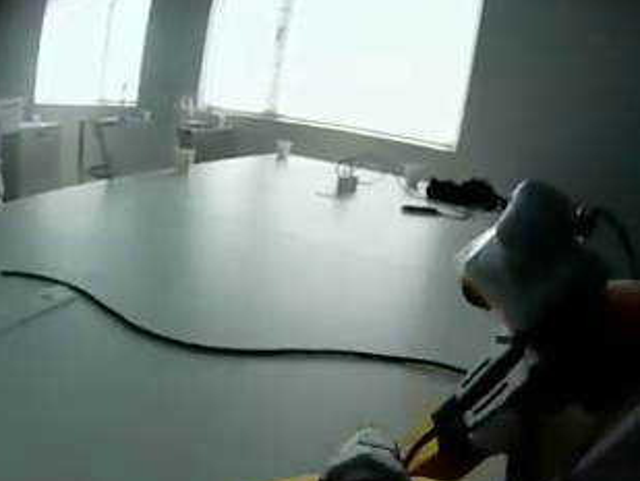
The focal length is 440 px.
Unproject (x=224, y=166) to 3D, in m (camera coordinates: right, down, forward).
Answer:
(-0.367, -0.284, 1.644)

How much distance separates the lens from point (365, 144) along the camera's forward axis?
263.1cm

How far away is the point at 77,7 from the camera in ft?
12.005

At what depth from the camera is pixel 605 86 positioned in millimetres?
1869

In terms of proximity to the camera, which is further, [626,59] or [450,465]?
[626,59]

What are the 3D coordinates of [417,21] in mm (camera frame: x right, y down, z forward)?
(554, -1339, 2383)

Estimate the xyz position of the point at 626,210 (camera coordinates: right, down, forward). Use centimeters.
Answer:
(162.6, -20.1, 193.3)

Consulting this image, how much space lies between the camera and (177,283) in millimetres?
638

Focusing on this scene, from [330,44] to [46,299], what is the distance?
257.0cm

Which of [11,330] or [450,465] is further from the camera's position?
[11,330]

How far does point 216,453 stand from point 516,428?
24.6 centimetres

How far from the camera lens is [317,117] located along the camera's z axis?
9.279 feet

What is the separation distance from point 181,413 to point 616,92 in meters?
2.437

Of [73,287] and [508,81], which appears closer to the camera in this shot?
[73,287]

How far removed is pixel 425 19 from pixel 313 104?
0.916 meters

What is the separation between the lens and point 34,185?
3.203 m

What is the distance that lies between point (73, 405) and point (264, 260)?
1.516 feet

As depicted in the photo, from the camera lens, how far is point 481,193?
164.9 cm

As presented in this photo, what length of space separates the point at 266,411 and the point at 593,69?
2375 mm

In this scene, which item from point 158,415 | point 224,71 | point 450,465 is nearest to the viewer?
point 450,465

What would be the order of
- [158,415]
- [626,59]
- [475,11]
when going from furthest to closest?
[475,11], [626,59], [158,415]

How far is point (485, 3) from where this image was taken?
2.093 metres

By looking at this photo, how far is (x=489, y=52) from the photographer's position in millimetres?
2155
